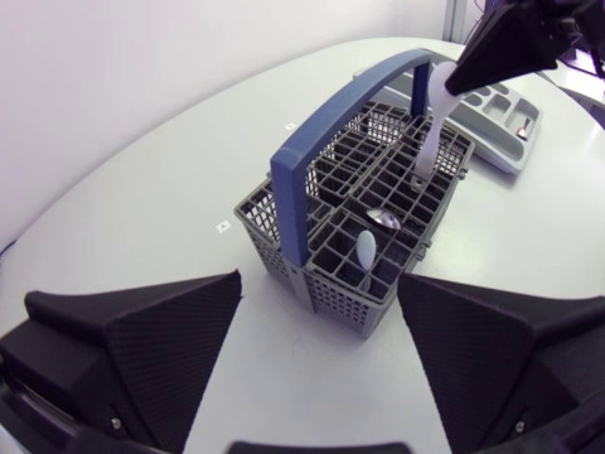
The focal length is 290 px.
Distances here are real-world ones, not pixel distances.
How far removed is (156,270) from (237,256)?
0.120 meters

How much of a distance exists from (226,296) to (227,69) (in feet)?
2.241

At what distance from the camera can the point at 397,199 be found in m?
0.238

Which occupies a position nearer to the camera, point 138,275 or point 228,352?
point 228,352

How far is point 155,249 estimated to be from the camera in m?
0.375

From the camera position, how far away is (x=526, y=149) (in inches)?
14.36

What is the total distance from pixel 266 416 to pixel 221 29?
720 mm

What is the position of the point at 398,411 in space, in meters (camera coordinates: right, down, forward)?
(0.091, 0.185, 0.228)

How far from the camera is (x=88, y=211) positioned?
44.1cm

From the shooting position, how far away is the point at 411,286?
9.2 cm

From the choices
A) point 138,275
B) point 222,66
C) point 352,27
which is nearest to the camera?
point 138,275

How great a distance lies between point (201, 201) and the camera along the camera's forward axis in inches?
16.44

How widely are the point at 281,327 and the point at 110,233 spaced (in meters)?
0.331

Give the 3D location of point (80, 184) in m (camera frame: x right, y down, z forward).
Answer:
(-0.505, -0.083, 0.498)

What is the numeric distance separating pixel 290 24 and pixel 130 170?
547 millimetres

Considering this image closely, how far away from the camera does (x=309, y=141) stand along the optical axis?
14.5 cm

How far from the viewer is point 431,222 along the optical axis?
21.2cm

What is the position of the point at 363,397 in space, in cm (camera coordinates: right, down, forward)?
(5.8, 17.1, 24.3)

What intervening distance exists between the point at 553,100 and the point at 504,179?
495 mm

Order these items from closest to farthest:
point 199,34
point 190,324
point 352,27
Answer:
1. point 190,324
2. point 199,34
3. point 352,27

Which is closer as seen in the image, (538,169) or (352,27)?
(538,169)

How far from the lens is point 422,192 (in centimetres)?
23.2

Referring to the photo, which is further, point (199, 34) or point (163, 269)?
point (199, 34)
